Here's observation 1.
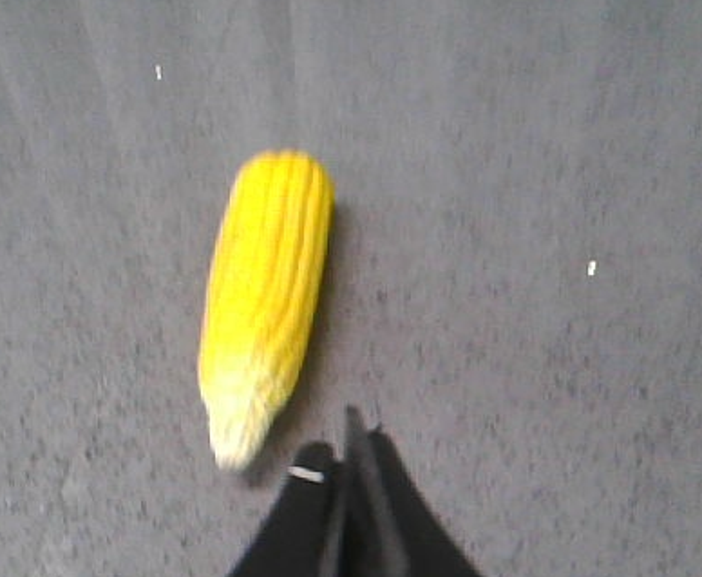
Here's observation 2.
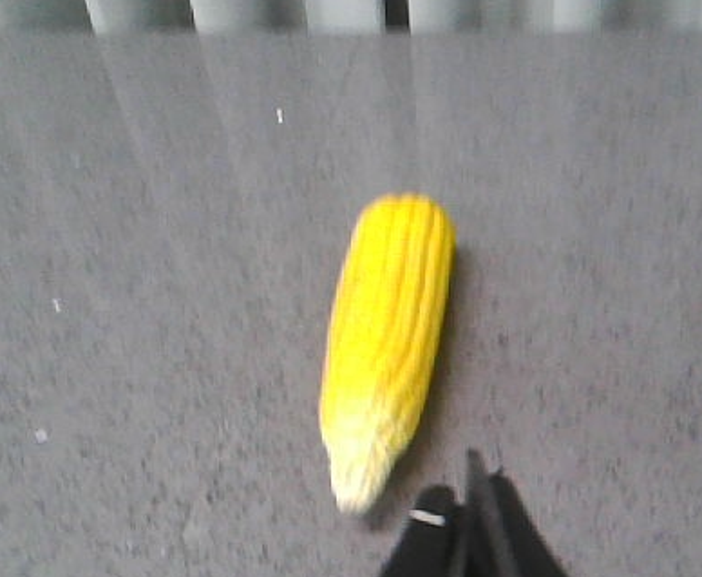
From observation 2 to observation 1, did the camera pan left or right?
right
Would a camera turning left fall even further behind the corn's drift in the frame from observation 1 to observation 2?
yes
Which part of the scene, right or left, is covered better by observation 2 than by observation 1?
left
